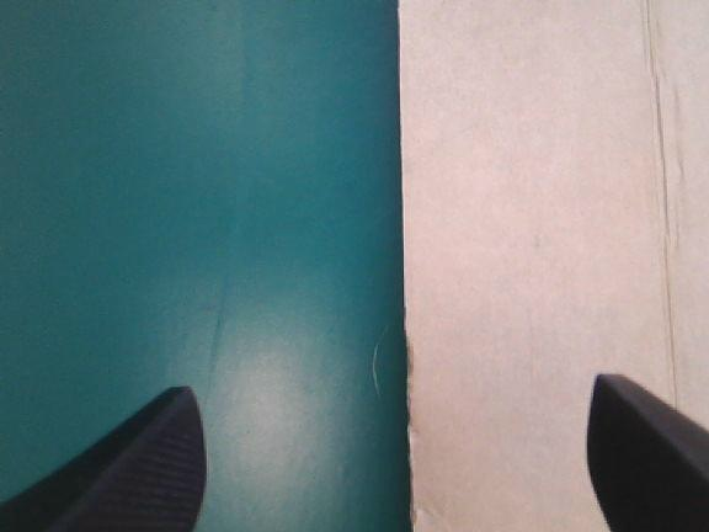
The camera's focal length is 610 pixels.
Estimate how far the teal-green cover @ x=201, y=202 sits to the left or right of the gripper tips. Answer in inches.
left by 3.2 inches

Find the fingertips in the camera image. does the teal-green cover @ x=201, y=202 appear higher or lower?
higher

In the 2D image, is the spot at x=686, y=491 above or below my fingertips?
below

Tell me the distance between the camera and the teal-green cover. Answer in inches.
10.4 inches

